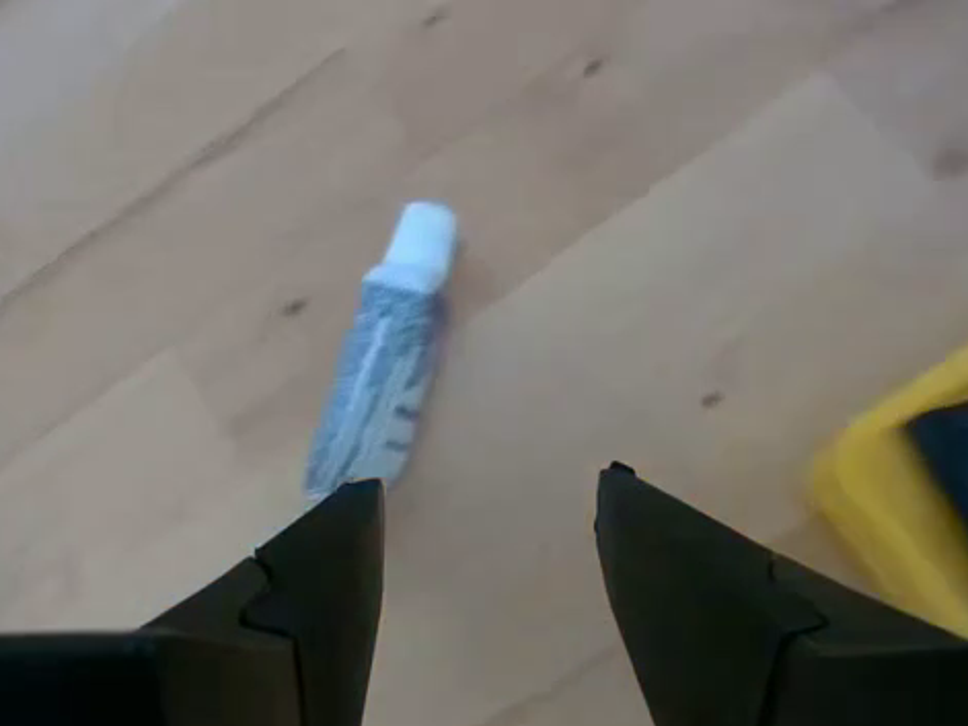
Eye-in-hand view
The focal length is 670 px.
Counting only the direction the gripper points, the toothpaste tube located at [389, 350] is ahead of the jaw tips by 6.2 cm.
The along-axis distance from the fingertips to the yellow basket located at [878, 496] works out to 4.7 cm.
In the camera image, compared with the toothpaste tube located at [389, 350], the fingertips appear lower.
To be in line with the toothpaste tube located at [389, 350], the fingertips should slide 1.9 cm to the left.
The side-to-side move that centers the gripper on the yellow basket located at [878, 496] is 10.2 cm to the right.
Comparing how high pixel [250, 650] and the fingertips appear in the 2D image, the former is lower.
